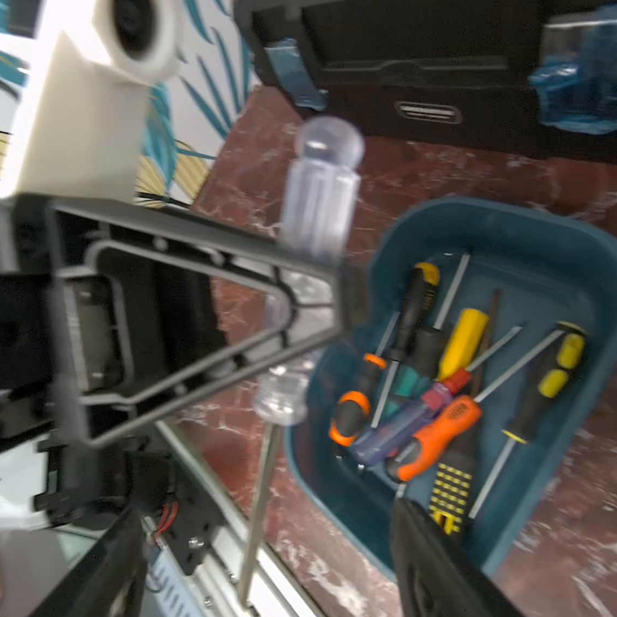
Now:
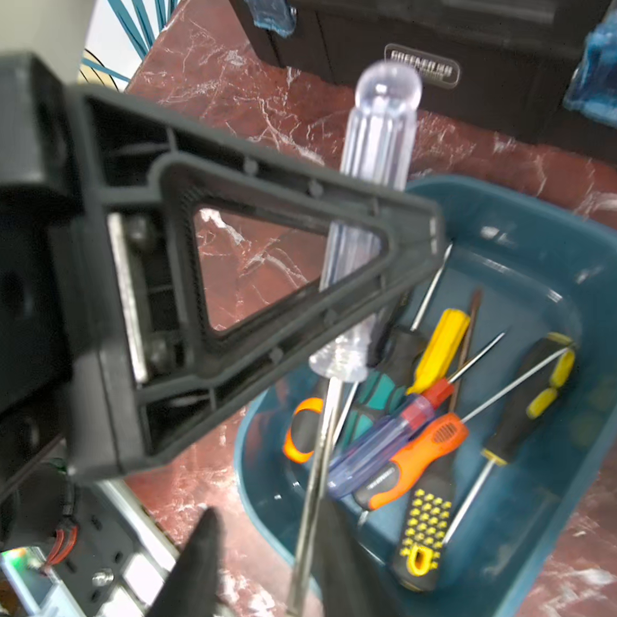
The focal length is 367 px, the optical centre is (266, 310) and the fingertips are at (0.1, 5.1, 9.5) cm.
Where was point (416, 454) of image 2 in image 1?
[435, 431]
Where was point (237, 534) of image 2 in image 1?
[296, 511]
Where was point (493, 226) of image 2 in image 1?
[498, 234]
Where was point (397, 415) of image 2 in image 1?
[418, 399]
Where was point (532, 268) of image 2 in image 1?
[546, 267]
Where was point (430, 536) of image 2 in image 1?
[451, 503]
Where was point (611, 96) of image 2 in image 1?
[575, 115]
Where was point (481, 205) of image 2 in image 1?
[483, 219]
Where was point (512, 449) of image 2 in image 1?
[530, 428]
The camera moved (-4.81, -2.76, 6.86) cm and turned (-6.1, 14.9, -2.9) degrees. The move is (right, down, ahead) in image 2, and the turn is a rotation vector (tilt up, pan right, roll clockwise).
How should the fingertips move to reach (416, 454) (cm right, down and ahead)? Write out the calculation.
Same point in image 1: (435, 431)
Lens distortion: small
With the camera's turn undone = (435, 431) rotated by (6.1, -14.9, 2.9) degrees = (322, 387)
Disparity in x = 322 − 416 = -94 px
Pixels from centre = 322 − 266 = 56 px
Depth = (focal length × move right − pixels from centre × move ahead) ÷ disparity = (367 × (-4.81) − 56 × 6.86) ÷ (-94) = (-1765.27 − 384.16) ÷ (-94) = -2149.43 ÷ (-94) = 22.9 cm
Right of the camera ≈ 9.4 cm
Down from the camera ≈ 8.4 cm
From the fingertips = (right, down, depth) − fingertips = (9.4, 8.4, 22.9) − (0.1, 5.1, 9.5) = (9.3, 3.3, 13.4) cm
Between the fingers? no
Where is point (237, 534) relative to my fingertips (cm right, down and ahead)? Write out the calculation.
Same point in image 1: (296, 511)
Lens distortion: small
With the camera's turn undone = (296, 511) rotated by (6.1, -14.9, 2.9) degrees = (192, 464)
Disparity in y = 464 − 534 = -70 px
Pixels from centre = 464 − 310 = 154 px
Depth = (focal length × move down − pixels from centre × move ahead) ÷ disparity = (367 × (-2.76) − 154 × 6.86) ÷ (-70) = (-1012.92 − 1056.44) ÷ (-70) = -2069.36 ÷ (-70) = 29.6 cm
Right of the camera ≈ -2.4 cm
Down from the camera ≈ 16.9 cm
From the fingertips = (right, down, depth) − fingertips = (-2.4, 16.9, 29.6) − (0.1, 5.1, 9.5) = (-2.5, 11.8, 20.1) cm
Between the fingers? no
